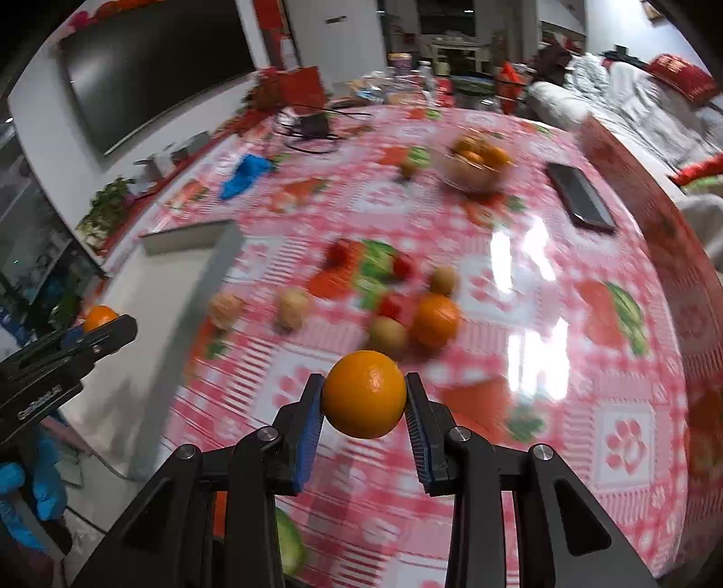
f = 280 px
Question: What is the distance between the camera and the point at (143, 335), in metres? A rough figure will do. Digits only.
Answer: 0.24

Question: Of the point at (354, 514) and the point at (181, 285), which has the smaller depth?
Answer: point at (354, 514)

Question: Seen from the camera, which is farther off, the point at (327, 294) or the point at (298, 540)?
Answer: point at (327, 294)

